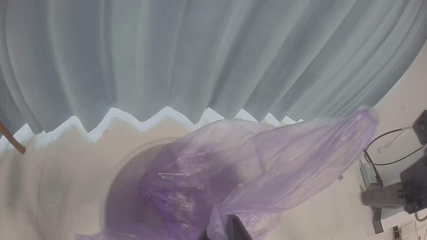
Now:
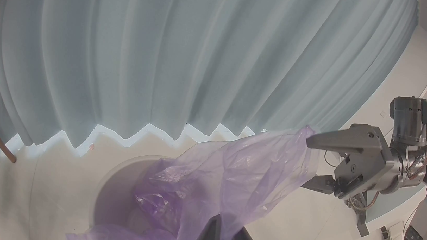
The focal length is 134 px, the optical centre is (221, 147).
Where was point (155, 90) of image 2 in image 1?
[174, 70]
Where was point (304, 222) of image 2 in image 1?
[325, 216]
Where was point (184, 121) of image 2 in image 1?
[204, 105]
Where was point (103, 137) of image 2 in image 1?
[118, 121]
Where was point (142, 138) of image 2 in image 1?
[159, 122]
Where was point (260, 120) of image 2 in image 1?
[283, 106]
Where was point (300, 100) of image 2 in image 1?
[325, 87]
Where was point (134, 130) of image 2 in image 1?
[151, 113]
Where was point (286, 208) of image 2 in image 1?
[308, 200]
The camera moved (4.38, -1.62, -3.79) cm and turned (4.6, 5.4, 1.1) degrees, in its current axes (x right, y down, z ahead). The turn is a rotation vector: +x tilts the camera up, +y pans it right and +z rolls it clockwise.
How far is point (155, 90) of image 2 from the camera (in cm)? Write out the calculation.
Match in image 1: (174, 70)
Lens distortion: too large to triangulate
Depth ≈ 45.5 cm
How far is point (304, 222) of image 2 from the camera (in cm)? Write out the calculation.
Match in image 1: (325, 216)
Lens distortion: too large to triangulate
Depth ≈ 60.5 cm
